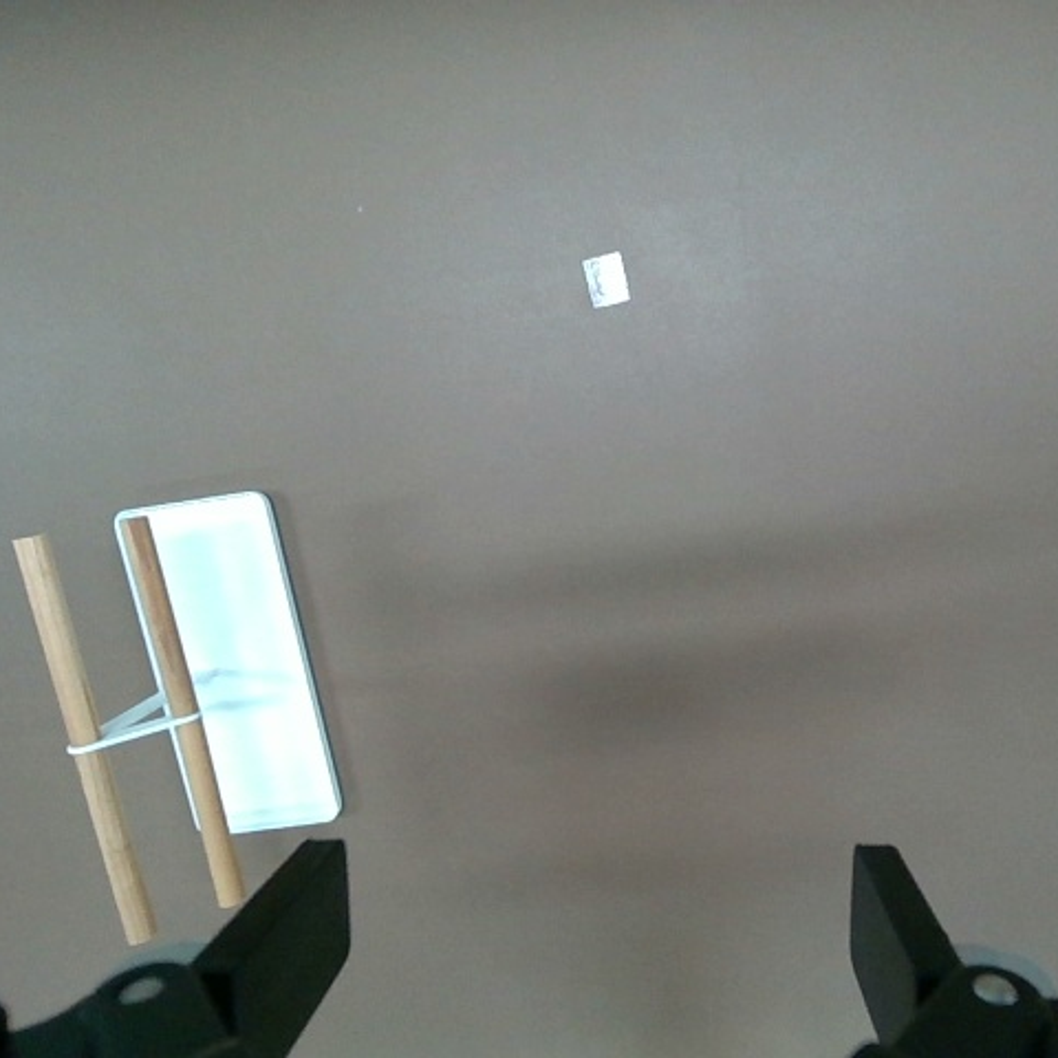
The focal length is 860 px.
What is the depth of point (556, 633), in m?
0.58
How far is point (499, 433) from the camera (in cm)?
55.8
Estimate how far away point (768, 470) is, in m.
0.56
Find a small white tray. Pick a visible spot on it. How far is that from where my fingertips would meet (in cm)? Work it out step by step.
Where the fingertips would meet: at (603, 861), depth ≈ 16.4 cm
Small white tray: at (221, 552), depth ≈ 57.1 cm
Forward = object depth - fingertip depth = 57.1 - 16.4 = 40.7 cm
Right of the fingertips ≈ -28.2 cm
Down from the fingertips ≈ -5.3 cm
Total distance = √(forward² + right² + down²) = √(40.7² + (-28.2)² + (-5.3)²) = 49.8 cm
